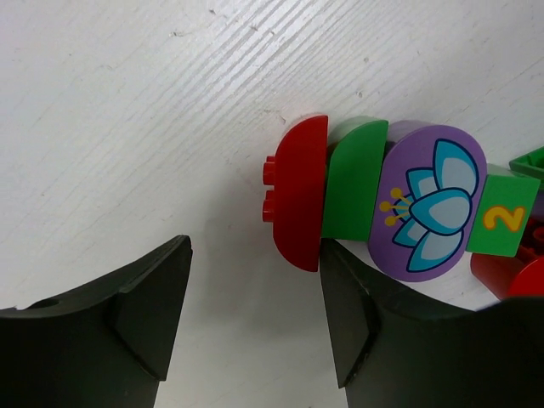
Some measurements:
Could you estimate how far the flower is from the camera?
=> 12.6 centimeters.
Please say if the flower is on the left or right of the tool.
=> Right.
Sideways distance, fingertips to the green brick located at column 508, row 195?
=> Right 9.6 centimeters.
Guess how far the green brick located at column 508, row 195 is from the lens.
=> 12.2 centimeters.
